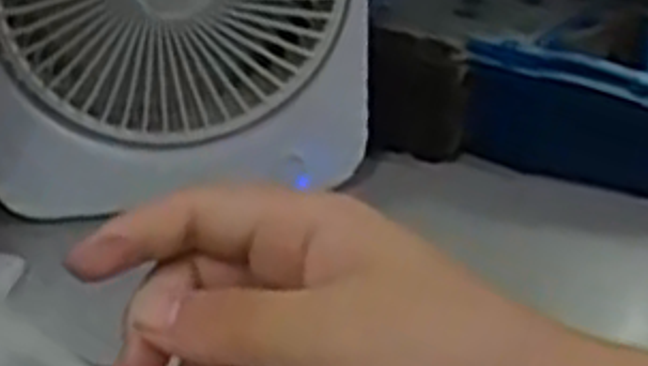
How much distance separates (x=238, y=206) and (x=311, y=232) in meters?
0.02

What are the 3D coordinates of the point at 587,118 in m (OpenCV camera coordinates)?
(0.137, -0.034, 0.667)

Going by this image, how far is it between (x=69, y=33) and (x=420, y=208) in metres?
0.20

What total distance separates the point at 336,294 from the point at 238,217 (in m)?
0.04

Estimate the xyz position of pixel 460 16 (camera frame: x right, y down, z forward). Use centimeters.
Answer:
(8.1, -9.9, 75.6)

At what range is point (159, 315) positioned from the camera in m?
0.36

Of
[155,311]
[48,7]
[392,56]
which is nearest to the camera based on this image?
[155,311]

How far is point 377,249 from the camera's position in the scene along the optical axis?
0.36m

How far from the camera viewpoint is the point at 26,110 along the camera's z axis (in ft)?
1.98

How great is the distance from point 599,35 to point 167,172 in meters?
0.25

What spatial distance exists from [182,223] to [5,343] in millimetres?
61

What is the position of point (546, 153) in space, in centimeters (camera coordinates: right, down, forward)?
(11.8, -1.6, 67.8)

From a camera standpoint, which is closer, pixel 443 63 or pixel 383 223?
pixel 383 223

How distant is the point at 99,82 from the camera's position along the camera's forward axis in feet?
2.02

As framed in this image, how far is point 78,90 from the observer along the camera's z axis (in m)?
0.62

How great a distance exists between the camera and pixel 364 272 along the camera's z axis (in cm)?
35.4

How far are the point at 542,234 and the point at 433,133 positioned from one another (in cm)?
8.4

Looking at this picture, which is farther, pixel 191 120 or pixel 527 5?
pixel 527 5

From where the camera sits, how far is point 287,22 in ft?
2.00

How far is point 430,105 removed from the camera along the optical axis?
0.68 meters

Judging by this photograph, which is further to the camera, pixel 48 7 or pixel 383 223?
pixel 48 7

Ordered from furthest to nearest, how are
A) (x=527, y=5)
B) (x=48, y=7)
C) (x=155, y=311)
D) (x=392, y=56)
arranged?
(x=527, y=5) > (x=392, y=56) > (x=48, y=7) > (x=155, y=311)

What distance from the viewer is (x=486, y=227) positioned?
25.79 inches
